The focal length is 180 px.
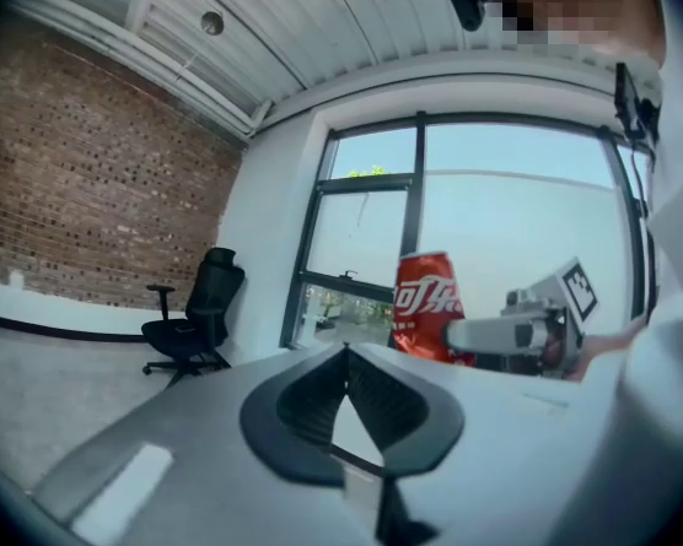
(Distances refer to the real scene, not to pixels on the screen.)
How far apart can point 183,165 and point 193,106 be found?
2.154 feet

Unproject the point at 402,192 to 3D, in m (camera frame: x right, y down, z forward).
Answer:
(0.439, -0.575, 1.205)

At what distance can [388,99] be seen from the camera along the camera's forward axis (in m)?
1.060

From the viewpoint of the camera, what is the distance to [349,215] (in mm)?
1402

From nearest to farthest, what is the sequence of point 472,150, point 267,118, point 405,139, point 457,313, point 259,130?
point 457,313
point 472,150
point 405,139
point 267,118
point 259,130

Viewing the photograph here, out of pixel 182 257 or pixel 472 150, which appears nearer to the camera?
pixel 472 150

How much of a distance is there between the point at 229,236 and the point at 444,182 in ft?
6.621

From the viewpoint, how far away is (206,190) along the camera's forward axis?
1.612m

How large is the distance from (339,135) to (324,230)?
3.314 ft

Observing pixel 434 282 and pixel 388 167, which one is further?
pixel 388 167

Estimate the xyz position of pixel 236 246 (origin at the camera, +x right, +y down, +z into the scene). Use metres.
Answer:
(-1.018, -0.246, 1.630)

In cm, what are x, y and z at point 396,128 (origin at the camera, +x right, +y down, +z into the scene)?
(48.2, -124.4, 128.0)

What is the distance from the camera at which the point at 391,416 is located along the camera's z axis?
7.6 cm

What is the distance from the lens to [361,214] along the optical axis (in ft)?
4.431

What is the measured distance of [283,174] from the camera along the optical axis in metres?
1.421

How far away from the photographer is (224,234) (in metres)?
1.789

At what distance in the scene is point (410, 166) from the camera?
1209 mm

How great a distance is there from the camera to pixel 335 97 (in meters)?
1.204

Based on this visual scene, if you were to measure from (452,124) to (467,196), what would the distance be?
67.7 centimetres

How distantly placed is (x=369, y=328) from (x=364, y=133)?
5.562ft

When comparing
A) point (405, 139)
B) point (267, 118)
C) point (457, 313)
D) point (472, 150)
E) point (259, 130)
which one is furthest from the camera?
point (259, 130)

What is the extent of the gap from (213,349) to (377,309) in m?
1.163

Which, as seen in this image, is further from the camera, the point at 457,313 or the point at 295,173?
the point at 295,173
